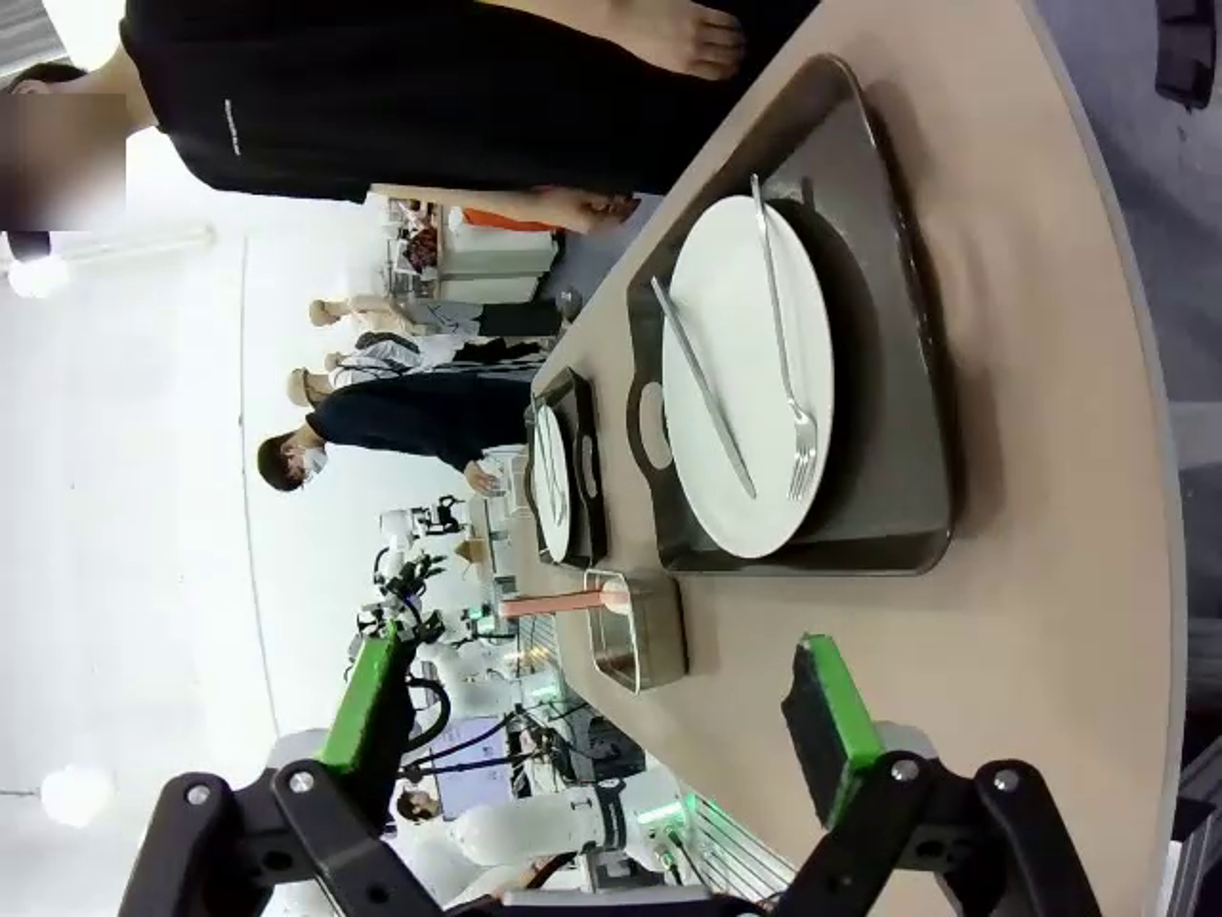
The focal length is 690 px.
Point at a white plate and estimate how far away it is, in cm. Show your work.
Pixel: (718, 285)
Opposite edges: (748, 199), (748, 556)
Size in the image = 556 - 199 = 357 px
True size ~ 25.4 cm
Distance from the camera = focal length * true size / size in the image = 690 * 25.4 / 357 = 49.1 cm
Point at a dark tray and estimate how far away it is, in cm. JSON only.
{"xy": [881, 516], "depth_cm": 37.4}
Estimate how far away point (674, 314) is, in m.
0.57
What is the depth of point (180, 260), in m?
3.91
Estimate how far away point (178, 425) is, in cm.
392.3
